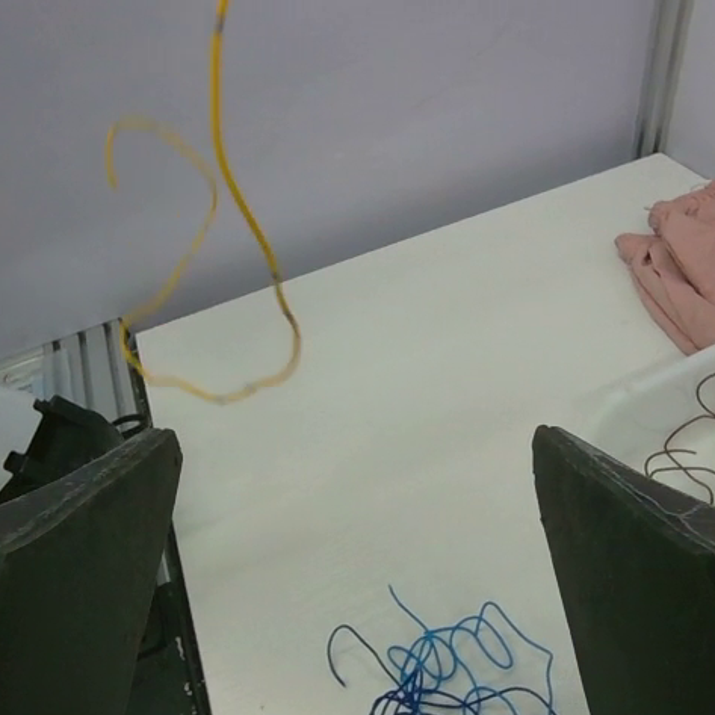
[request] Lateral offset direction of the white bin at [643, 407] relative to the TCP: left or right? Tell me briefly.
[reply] The white bin at [643, 407] lies to the gripper's right.
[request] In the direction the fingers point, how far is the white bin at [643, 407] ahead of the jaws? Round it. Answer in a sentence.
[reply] The gripper's remaining advance to be level with the white bin at [643, 407] is 21 cm.
